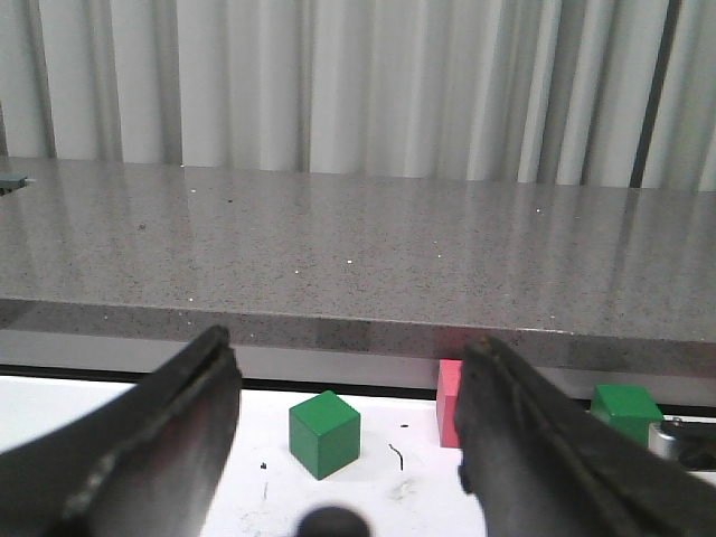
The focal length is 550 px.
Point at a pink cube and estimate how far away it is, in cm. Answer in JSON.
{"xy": [449, 379], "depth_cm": 53.6}
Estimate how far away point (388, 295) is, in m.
0.627
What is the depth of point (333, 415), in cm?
49.8
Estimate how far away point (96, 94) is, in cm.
117.8
